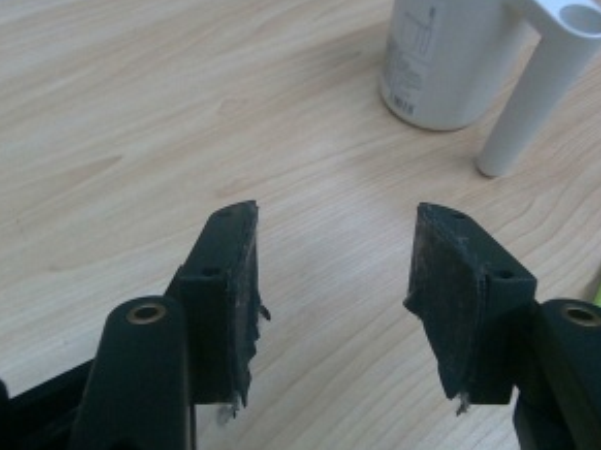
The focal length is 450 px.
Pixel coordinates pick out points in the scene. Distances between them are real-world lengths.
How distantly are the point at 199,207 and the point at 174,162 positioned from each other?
0.04 meters

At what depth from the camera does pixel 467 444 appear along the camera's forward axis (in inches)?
7.27

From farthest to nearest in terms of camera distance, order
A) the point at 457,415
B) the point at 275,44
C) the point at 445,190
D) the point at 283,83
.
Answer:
the point at 275,44
the point at 283,83
the point at 445,190
the point at 457,415

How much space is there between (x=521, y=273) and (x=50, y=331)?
201 mm

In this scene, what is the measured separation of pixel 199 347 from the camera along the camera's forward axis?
0.08 meters

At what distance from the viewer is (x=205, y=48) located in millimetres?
310

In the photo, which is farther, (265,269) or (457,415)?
(265,269)

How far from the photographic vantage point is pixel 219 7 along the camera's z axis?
1.101ft

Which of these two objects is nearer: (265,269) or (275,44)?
(265,269)

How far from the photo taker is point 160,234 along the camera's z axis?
0.23 m

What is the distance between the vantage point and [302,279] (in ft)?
0.72

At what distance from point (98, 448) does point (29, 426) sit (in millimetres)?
21

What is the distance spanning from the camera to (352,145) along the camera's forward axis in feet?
0.88

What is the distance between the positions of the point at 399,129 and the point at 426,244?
0.19 meters

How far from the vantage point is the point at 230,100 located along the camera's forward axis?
0.28 meters

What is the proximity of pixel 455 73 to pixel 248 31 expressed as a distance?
0.16 metres

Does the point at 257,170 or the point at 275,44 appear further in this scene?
the point at 275,44

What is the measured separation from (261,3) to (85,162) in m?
0.18

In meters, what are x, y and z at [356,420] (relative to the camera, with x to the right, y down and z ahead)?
(0.023, 0.082, 0.188)

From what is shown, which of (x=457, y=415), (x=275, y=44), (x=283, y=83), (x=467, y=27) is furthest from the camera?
(x=275, y=44)

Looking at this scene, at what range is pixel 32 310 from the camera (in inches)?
8.15

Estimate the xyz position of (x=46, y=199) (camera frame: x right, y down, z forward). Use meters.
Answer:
(-0.137, -0.014, 0.239)

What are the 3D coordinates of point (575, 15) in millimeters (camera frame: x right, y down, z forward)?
(114, -87, 186)
